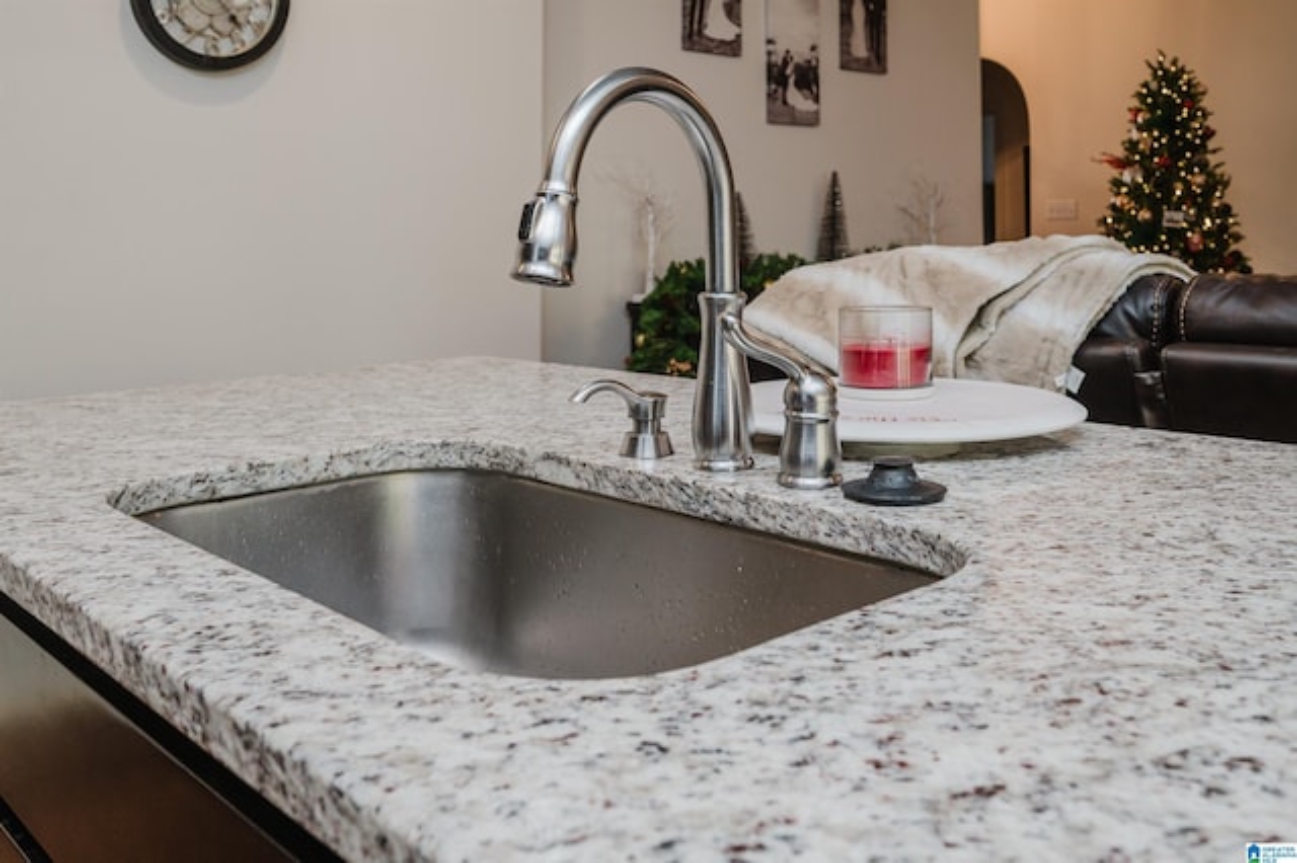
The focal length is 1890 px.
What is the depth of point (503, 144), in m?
4.959
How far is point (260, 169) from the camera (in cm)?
446.3
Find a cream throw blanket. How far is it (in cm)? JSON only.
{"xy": [967, 300], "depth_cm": 358.0}
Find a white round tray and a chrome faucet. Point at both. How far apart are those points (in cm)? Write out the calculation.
White round tray: pixel (935, 414), depth ≈ 207.7 cm
Chrome faucet: pixel (720, 254), depth ≈ 198.0 cm
Difference in the image plane ≈ 29.3 cm
Depth difference = 207.7 − 198.0 = 9.7 cm
Straight-line distance = √(difference in the image plane² + depth difference²) = √(29.3² + 9.7²) = 30.9 cm
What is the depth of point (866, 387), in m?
2.150
